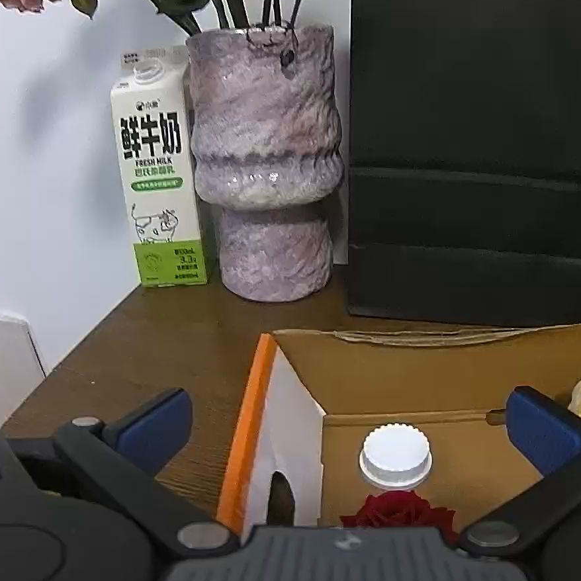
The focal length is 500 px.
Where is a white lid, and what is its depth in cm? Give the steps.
Pixel: (396, 452)
Edge pixels: (359, 456), (431, 456)
Apparent span = 431 - 359 = 72 px
Real span ≈ 3.9 cm
Depth = focal length × real span / apparent span = 500 × 3.9 / 72 = 27.1 cm
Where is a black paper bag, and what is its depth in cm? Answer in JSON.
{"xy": [513, 57], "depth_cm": 32.5}
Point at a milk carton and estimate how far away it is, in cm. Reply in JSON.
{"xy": [149, 118], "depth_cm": 40.5}
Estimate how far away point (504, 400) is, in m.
0.29
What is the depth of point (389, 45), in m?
0.34
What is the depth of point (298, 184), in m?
0.39
